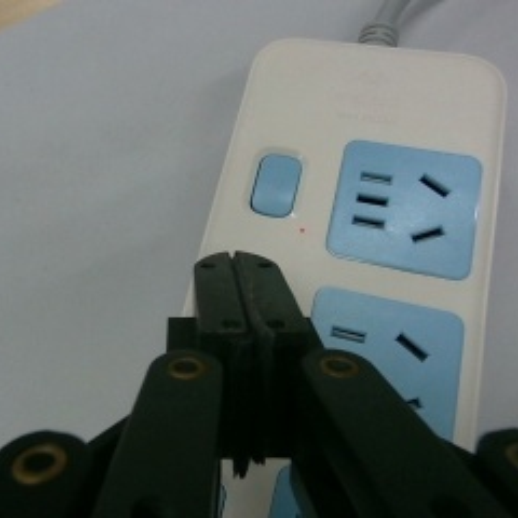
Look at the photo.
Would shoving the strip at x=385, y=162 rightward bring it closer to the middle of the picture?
No
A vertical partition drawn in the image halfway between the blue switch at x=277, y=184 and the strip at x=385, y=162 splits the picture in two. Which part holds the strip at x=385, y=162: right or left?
Right
